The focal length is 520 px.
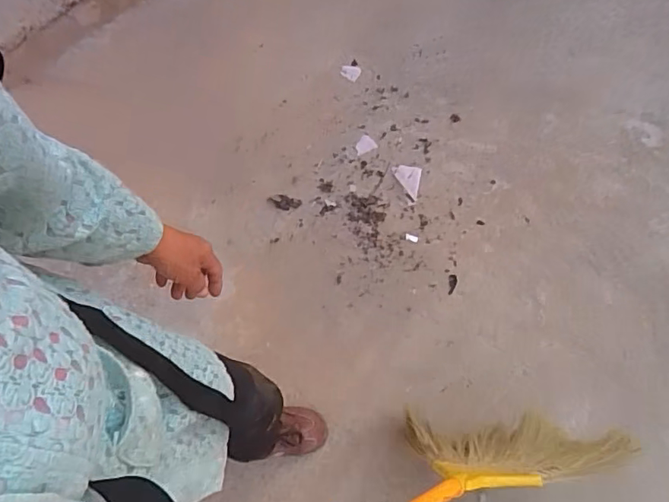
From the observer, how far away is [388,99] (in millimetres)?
1414

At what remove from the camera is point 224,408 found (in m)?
0.591

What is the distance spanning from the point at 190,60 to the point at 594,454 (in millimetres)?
1362

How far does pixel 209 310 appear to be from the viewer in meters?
1.200

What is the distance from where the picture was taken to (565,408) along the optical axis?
3.610ft

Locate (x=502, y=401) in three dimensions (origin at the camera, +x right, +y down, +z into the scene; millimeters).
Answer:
(361, 322, 1114)

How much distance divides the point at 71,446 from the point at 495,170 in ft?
4.104

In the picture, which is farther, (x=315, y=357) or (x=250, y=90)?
(x=250, y=90)

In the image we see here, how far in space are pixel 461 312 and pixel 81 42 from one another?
4.240 ft

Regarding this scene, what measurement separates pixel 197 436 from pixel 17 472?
0.397m

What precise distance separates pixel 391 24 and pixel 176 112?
0.643 meters

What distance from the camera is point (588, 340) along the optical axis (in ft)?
3.851

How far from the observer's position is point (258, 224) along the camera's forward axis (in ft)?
4.245

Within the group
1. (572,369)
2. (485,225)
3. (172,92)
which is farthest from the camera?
(172,92)

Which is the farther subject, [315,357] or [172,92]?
[172,92]

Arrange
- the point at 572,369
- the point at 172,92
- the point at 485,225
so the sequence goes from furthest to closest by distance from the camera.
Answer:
1. the point at 172,92
2. the point at 485,225
3. the point at 572,369

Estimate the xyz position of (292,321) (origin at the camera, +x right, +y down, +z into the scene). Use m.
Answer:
(-0.096, 0.161, 1.205)

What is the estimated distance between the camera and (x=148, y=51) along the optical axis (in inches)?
59.54

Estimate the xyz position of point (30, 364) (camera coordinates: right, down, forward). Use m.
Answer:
(-0.126, 0.047, 0.220)

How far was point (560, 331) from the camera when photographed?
1185mm

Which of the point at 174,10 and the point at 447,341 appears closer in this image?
the point at 447,341

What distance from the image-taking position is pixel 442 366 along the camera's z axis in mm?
1156

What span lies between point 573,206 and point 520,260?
0.209m
